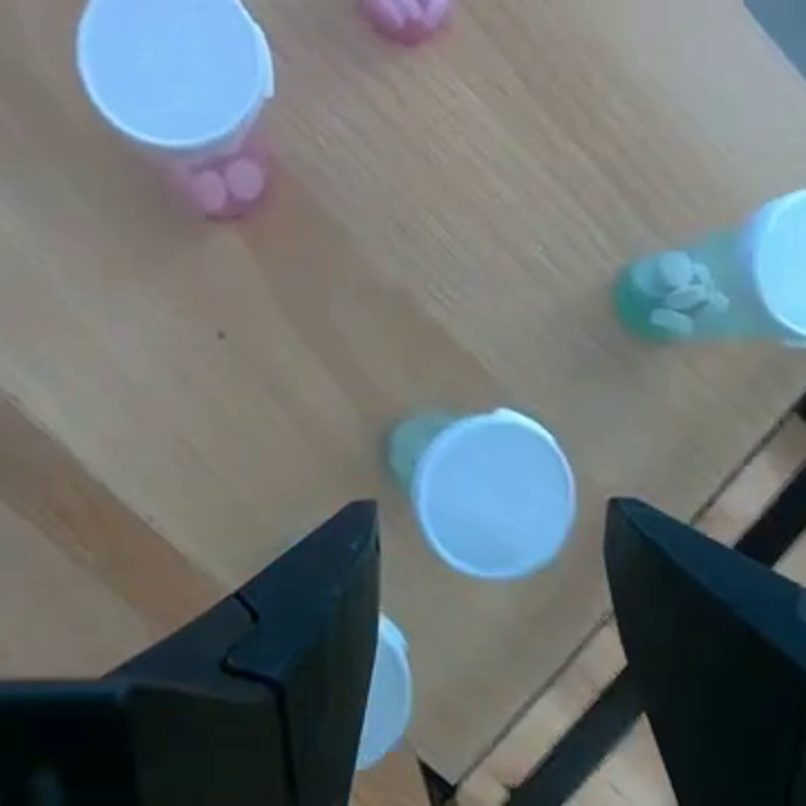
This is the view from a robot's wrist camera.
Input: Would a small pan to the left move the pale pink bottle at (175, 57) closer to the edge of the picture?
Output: no
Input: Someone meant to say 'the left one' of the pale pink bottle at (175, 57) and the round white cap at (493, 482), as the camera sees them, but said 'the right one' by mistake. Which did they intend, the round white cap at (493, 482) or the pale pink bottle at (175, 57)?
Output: the pale pink bottle
